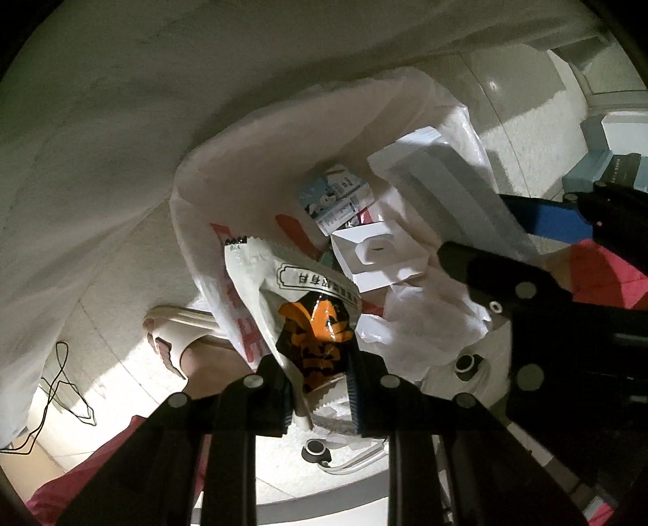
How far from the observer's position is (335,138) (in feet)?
0.656

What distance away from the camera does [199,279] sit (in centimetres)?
14.9

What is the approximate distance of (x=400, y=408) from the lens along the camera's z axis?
0.065 m

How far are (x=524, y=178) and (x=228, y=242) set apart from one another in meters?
0.590

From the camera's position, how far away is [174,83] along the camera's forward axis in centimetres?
6.0

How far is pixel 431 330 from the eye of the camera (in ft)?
0.638

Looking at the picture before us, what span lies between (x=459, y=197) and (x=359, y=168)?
0.228m

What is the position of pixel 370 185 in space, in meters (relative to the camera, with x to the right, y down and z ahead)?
(0.066, -0.120, 0.323)

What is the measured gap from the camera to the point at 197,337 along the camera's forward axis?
0.337 metres

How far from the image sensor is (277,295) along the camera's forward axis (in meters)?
0.089

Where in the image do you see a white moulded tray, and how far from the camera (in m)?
[377, 255], 0.287 m

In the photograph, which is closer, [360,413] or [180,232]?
[360,413]

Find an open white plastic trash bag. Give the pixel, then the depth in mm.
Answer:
(227, 170), 157 mm

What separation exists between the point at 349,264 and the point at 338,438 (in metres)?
0.278

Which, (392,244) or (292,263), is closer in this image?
(292,263)

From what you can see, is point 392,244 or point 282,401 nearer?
point 282,401

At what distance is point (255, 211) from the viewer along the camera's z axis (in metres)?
0.264

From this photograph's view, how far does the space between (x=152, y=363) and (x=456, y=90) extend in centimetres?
81.5

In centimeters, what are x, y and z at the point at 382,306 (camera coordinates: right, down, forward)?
(6.8, 3.8, 27.0)

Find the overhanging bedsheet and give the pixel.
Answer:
(162, 81)
